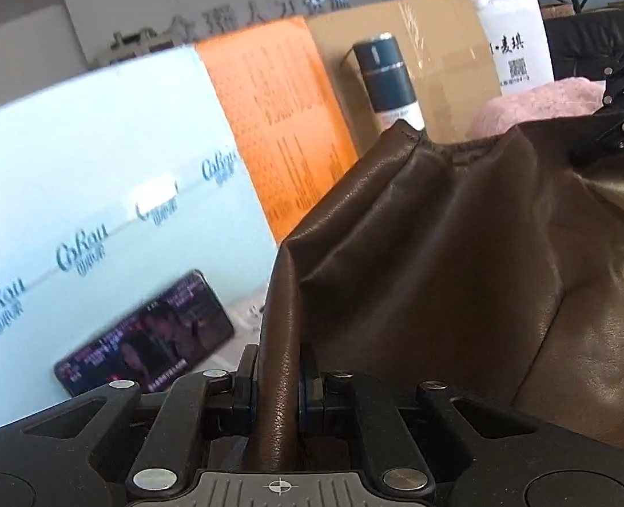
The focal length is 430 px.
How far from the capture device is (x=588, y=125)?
0.221 meters

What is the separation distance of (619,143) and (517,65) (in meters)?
0.785

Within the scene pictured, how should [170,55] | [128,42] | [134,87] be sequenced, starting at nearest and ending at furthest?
[134,87], [170,55], [128,42]

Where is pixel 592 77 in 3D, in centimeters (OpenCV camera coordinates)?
(126.0, -76.7, 147.4)

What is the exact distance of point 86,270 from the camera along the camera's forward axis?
32.1cm

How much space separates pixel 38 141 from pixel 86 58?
3922mm

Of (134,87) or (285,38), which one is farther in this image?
(285,38)

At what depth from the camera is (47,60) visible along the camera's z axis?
10.133 feet

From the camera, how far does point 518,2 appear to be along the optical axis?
0.753 meters

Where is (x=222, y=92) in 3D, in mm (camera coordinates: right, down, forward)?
(-110, -200, 497)

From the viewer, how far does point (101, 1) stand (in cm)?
326.6

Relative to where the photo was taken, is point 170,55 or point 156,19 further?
point 156,19

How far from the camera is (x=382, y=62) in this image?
539 mm

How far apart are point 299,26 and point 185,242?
0.357m

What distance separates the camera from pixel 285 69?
539mm

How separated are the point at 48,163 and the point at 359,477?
1.119 feet

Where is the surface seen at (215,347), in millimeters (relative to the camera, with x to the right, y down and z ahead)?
(-89, 88, 383)

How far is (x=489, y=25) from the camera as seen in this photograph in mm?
791

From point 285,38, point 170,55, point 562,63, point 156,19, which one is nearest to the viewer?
point 170,55

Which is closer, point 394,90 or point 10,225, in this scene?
point 10,225

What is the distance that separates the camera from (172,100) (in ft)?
1.292

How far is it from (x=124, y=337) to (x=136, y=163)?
0.518 feet

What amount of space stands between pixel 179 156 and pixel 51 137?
0.133 m
